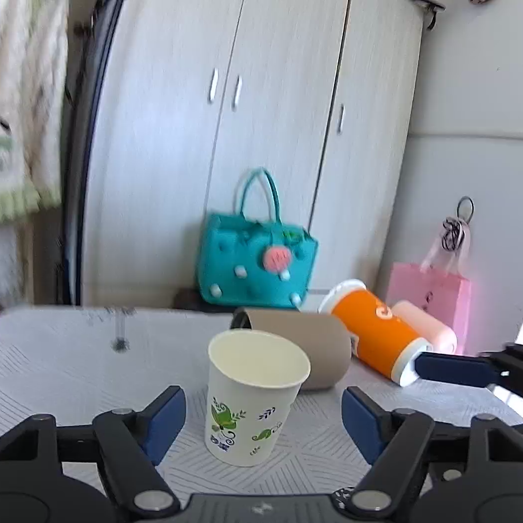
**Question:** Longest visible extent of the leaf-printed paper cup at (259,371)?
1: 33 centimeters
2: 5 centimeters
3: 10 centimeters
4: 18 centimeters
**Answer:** 3: 10 centimeters

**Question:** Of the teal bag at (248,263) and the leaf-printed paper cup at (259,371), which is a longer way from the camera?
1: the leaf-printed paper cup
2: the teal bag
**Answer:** 2: the teal bag

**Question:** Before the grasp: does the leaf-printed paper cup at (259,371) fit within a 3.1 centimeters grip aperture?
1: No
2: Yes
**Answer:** 1: No

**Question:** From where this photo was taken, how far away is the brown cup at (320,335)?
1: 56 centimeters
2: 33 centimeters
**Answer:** 2: 33 centimeters

